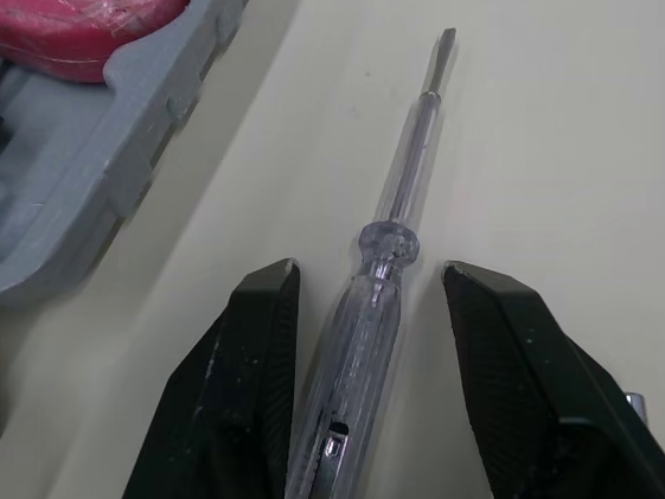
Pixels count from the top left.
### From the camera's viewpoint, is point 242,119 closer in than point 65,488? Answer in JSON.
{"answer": false}

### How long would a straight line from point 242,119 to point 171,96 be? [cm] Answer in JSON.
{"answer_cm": 1.9}

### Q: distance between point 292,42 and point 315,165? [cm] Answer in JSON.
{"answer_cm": 3.8}

